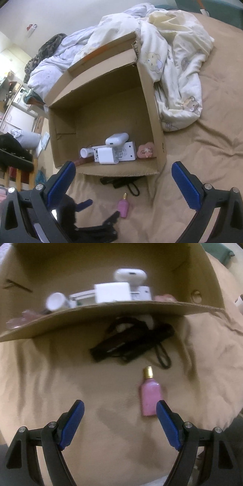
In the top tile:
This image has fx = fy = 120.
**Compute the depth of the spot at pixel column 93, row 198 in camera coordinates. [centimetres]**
25.8 centimetres

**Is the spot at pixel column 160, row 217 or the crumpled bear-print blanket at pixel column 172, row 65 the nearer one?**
The spot at pixel column 160, row 217

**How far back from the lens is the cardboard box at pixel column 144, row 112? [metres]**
0.265 metres

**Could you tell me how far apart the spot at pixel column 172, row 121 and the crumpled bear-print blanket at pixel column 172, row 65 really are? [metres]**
0.166 metres

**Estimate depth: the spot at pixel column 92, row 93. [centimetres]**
27.7 centimetres

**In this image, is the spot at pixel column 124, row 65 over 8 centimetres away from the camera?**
Yes

